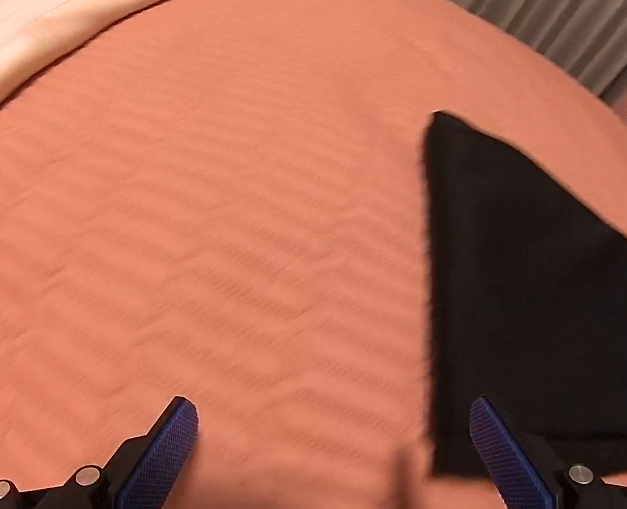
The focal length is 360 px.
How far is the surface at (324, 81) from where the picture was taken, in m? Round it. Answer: 0.27
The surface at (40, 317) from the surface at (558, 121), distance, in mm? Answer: 655
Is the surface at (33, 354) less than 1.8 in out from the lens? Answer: Nope.
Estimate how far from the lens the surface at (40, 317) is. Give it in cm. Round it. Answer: 11
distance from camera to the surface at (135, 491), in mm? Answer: 61
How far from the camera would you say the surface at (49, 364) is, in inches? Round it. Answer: 4
